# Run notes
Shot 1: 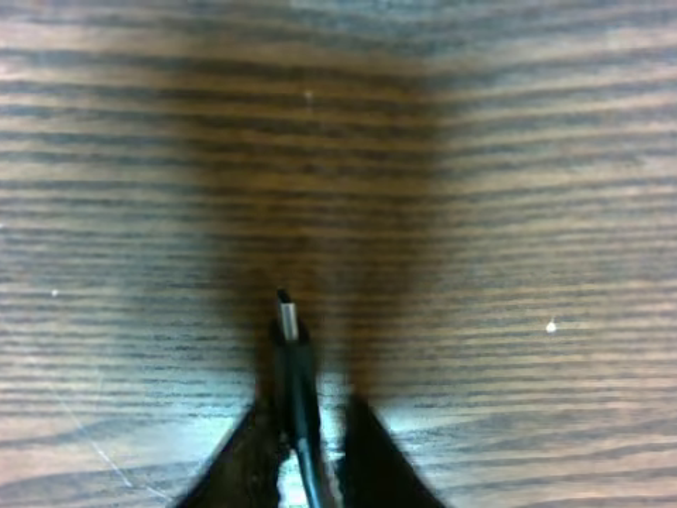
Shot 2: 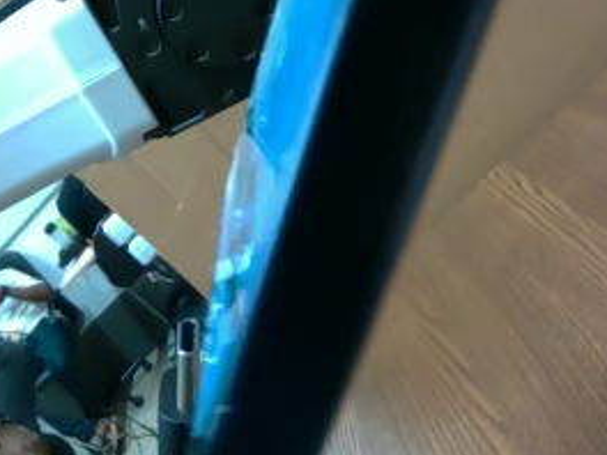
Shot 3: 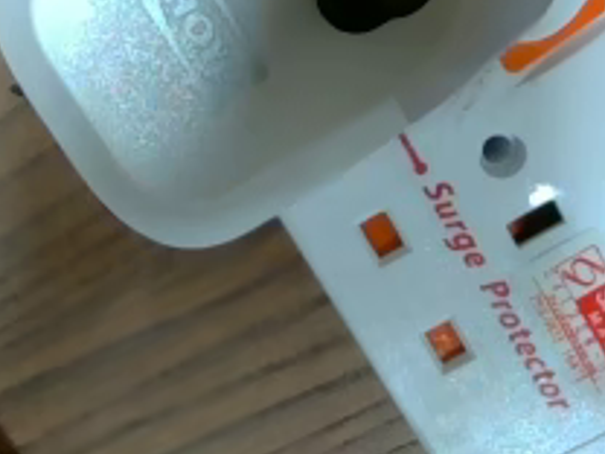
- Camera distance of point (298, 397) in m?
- Estimated at 0.194 meters.
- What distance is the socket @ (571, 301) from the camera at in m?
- I'd estimate 0.163 meters.
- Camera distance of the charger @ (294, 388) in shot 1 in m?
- That's 0.089 meters.
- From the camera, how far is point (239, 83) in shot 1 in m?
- The depth is 0.073 meters.
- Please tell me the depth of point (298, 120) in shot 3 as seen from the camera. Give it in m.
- The camera is 0.122 meters from point (298, 120) in shot 3.
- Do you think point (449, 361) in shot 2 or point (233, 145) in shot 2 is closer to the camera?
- That's point (449, 361) in shot 2.
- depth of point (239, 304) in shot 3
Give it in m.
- Approximately 0.188 meters.
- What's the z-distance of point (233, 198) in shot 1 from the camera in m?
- Roughly 0.080 meters from the viewpoint.
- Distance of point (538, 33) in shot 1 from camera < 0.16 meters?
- yes
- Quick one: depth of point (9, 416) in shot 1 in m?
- That's 0.095 meters.
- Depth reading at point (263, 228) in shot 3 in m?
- Depth: 0.184 meters.
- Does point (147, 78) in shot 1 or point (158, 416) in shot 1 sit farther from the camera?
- I'd go with point (158, 416) in shot 1.
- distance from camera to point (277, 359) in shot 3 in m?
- Close to 0.192 meters.
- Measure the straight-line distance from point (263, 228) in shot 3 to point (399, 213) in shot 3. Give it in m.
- Straight line: 0.035 meters.
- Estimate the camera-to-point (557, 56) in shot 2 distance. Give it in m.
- It's 0.874 meters away.
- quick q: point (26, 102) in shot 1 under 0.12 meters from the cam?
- yes
